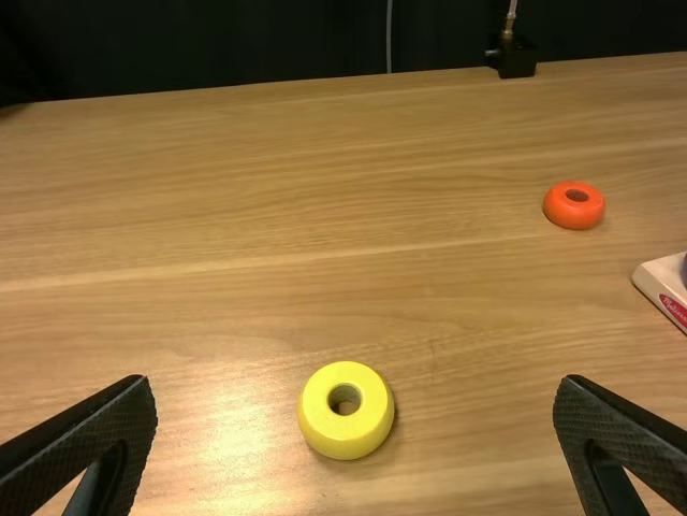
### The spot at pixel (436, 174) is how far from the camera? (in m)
About 0.384 m.

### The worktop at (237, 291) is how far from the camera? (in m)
About 0.289 m.

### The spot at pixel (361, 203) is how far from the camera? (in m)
About 0.357 m.

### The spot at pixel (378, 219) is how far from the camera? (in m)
About 0.340 m.

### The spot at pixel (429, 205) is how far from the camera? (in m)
About 0.350 m.

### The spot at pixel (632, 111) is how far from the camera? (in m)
About 0.461 m.

